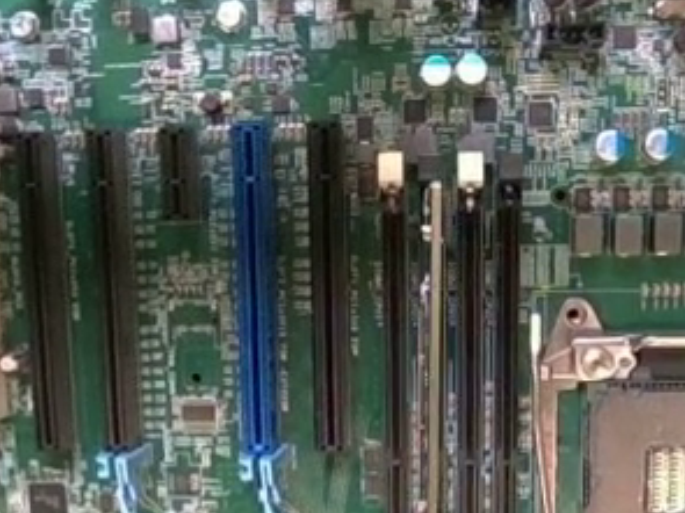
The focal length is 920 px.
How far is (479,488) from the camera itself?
0.25 metres

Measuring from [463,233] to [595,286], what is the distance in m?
0.04

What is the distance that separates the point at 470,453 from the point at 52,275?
0.421 ft

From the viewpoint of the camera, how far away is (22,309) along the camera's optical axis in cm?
26.5

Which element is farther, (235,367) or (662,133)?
(235,367)

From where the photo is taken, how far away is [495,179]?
9.87 inches

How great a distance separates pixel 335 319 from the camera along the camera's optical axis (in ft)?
0.83

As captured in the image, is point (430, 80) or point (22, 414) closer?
point (430, 80)

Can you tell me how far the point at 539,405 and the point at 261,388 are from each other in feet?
0.26

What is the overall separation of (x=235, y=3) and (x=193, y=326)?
3.50 inches

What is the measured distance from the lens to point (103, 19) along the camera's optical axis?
26.3cm

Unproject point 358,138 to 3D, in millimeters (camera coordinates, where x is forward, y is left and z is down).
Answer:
(257, -4, -32)

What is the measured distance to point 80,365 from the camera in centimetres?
26.4

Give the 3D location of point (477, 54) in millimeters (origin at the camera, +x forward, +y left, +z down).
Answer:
(245, -35, -51)

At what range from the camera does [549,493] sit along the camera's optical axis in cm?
25.0

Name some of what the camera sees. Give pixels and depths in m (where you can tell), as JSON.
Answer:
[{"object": "open processor socket", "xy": [676, 481], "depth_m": 0.248}, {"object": "green motherboard", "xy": [191, 360], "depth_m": 0.262}, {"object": "ram", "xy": [433, 442]}]

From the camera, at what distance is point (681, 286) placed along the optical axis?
0.25m
